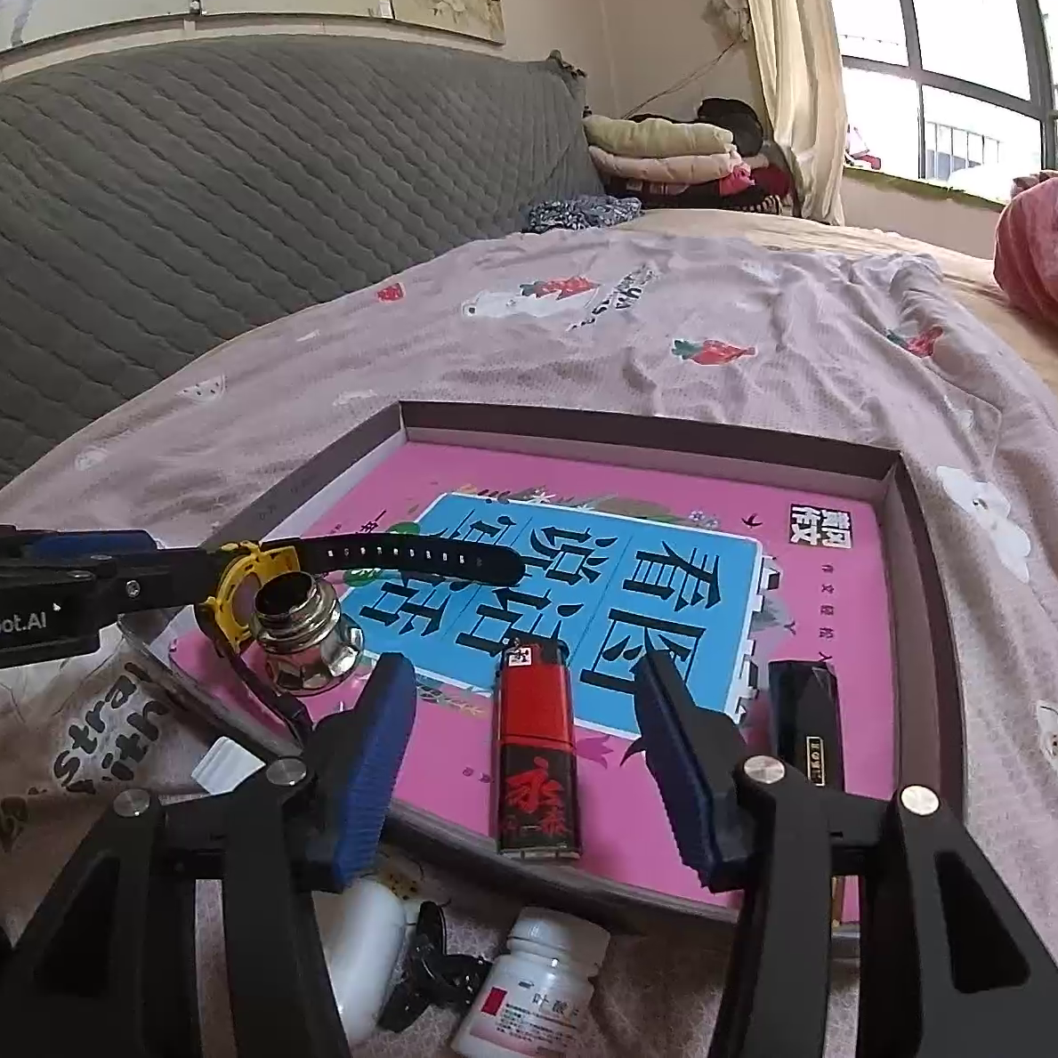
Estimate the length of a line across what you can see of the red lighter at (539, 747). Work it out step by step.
Physical size ≈ 2.3 cm
Edge pixels: (494, 750), (573, 745)
Apparent size = √((573 - 494)² + (750 - 745)²) = 79 px
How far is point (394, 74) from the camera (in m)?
0.831
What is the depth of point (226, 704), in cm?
18.6
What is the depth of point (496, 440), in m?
0.328
